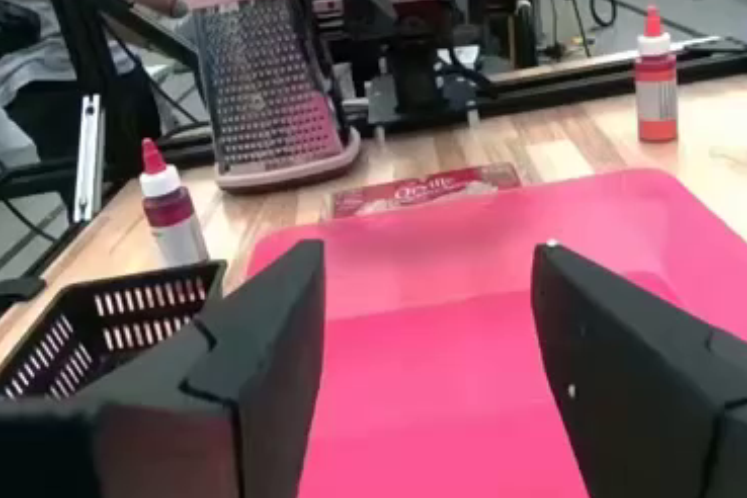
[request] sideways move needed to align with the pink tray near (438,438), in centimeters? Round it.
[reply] 2cm right
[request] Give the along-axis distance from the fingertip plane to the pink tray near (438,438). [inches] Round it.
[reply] 6in
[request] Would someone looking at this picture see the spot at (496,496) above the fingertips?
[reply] no
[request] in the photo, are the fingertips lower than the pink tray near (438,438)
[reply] no
